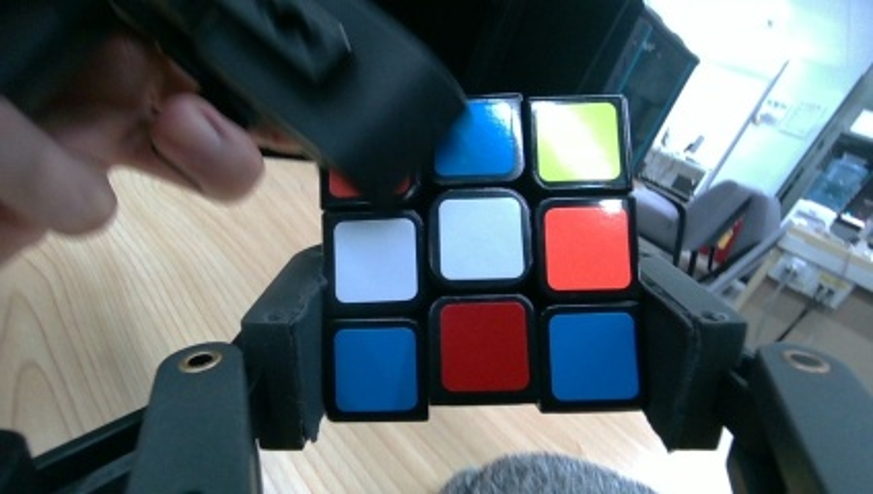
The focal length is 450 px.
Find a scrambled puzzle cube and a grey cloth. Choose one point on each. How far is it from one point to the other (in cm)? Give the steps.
Scrambled puzzle cube: pixel (482, 291), depth ≈ 7.9 cm
Grey cloth: pixel (532, 472), depth ≈ 14.9 cm
Difference in the image plane ≈ 7.2 cm
Depth difference = 14.9 − 7.9 = 7.0 cm
Total distance = √(difference in the image plane² + depth difference²) = √(7.2² + 7.0²) = 10.0 cm
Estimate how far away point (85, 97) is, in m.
0.122
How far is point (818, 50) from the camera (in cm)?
339.4
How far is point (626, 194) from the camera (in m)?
0.081
